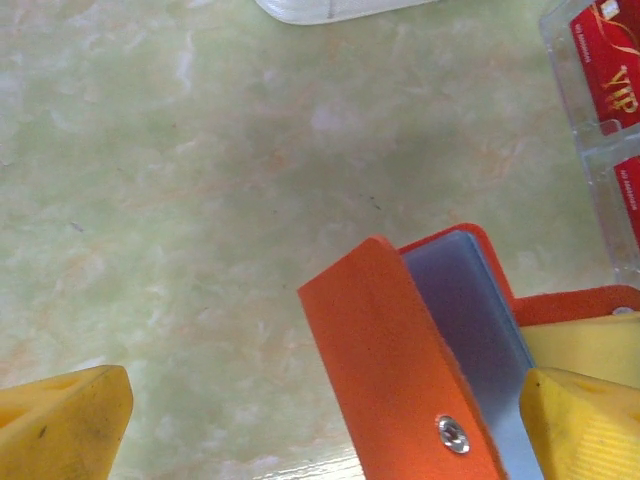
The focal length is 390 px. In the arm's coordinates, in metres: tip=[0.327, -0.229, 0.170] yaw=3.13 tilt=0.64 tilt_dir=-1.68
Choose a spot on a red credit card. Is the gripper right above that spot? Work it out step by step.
Red credit card: pixel (605, 29)
Where the gripper would land: (308, 318)
Gap right in the picture ~ 0.189 m
Gap up in the picture ~ 0.186 m
Picture right, in the arm's axes = (cos(yaw), sin(yaw)) = (cos(3.13), sin(3.13)) = (-1.000, 0.012)
Picture up, in the arm's axes = (-sin(yaw), cos(yaw)) = (-0.012, -1.000)
Move = gap right * picture right + gap up * picture up = 0.189 * (-1.000, 0.012) + 0.186 * (-0.012, -1.000) = (-0.191, -0.184) m
New position = tip + move = (0.327, -0.229) + (-0.191, -0.184) = (0.136, -0.413) m
Length of the move = sqrt((-0.191)**2 + (-0.184)**2) = 0.265 m
Lined up (within 0.02 m)? 0.265 >= 0.02, so no
